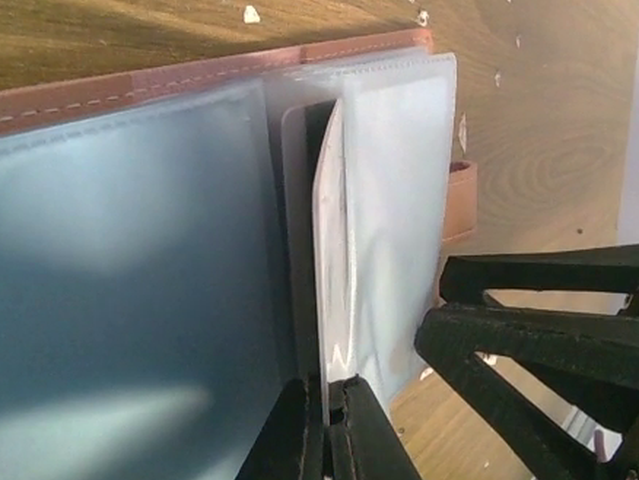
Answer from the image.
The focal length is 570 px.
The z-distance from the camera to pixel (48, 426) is 0.072 metres.
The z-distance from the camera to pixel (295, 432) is 0.075 metres.
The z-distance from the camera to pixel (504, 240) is 0.247 metres.
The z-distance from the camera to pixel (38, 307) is 0.067 metres.
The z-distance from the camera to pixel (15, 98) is 0.072 metres.
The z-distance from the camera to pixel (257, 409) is 0.113 metres.
